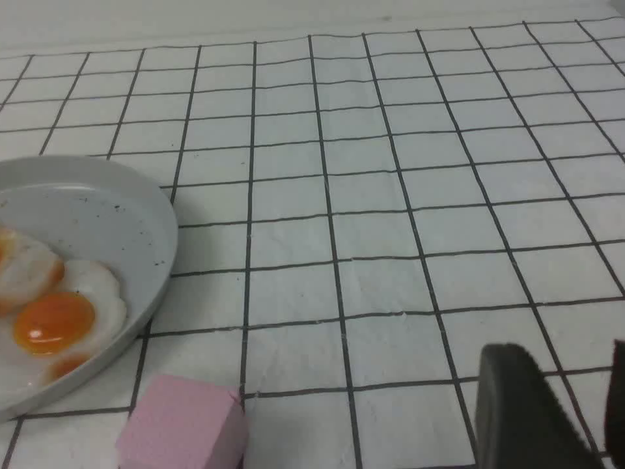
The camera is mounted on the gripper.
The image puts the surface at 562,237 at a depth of 12.8 inches.
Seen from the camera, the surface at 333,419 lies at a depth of 9.9 inches.
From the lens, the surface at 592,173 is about 14.4 inches away.
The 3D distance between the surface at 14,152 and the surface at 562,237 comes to 14.2 inches.
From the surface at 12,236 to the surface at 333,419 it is 8.0 inches.
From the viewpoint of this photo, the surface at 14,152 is 16.4 inches away.
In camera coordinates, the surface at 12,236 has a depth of 12.9 inches.
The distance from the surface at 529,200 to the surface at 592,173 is 2.0 inches.
